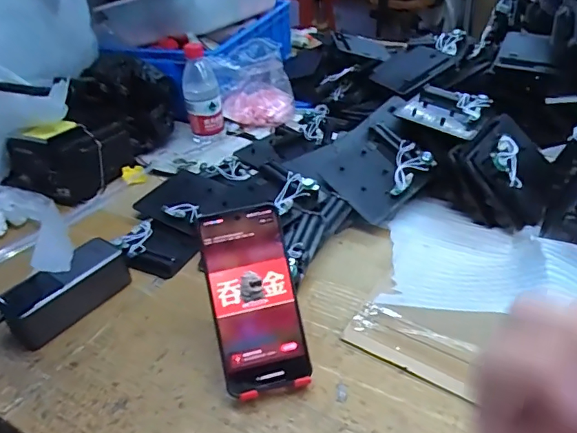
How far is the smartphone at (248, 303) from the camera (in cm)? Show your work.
Edges: (237, 210), (272, 389)
True size parallel to the image plane ≈ 16.4 cm
Size in pixels = sqrt((272 - 237)^2 + (389 - 210)^2) = 182 px
Focal length ≈ 470 px
Depth = focal length * true size / size in pixels = 470 * 16.4 / 182 = 42.4 cm
